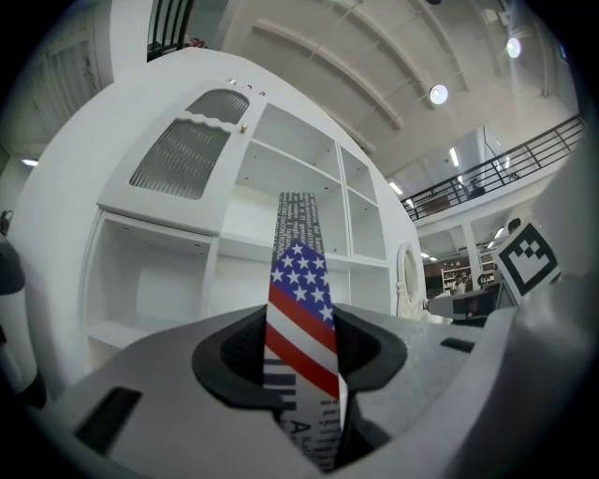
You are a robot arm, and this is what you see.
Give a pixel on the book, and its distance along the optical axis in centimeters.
(299, 281), 10.5 centimetres

